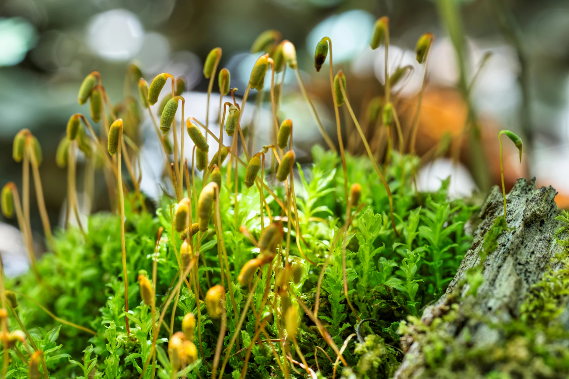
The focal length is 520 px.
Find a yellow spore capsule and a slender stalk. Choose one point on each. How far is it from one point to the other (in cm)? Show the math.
Yellow spore capsule: at (206, 205), depth ≈ 4.6 cm
Slender stalk: at (370, 157), depth ≈ 5.9 cm
Gap in the image plane ≈ 1.7 cm
Depth gap = 5.9 − 4.6 = 1.3 cm
Straight-line distance = √(gap in the image plane² + depth gap²) = √(1.7² + 1.3²) = 2.1 cm
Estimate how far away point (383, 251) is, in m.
0.062
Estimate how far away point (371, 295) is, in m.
0.056
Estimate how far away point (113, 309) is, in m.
0.059
